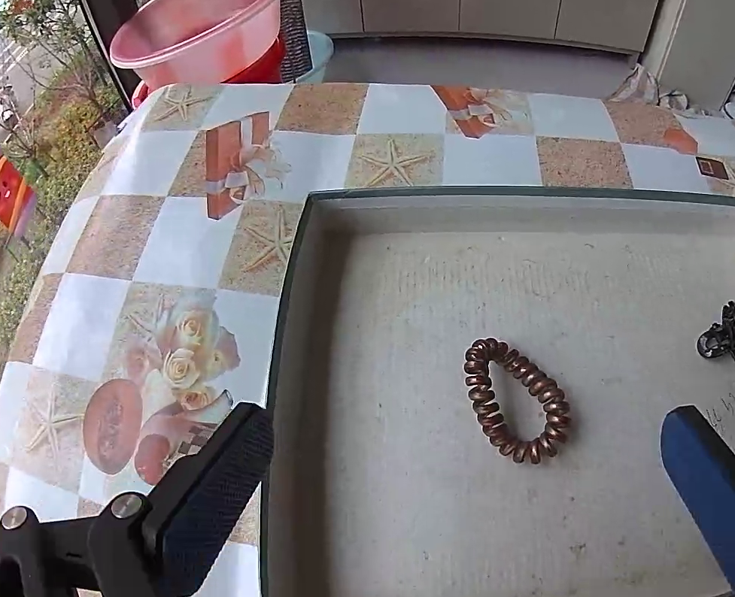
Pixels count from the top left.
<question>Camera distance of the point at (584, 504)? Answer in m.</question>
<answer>0.174</answer>
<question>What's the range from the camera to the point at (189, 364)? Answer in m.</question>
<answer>0.235</answer>
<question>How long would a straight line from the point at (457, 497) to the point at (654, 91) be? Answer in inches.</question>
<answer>52.2</answer>
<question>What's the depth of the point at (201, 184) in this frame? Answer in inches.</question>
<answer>11.7</answer>
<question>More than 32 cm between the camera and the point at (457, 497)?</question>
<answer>No</answer>
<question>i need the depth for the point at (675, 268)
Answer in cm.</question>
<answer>22.3</answer>
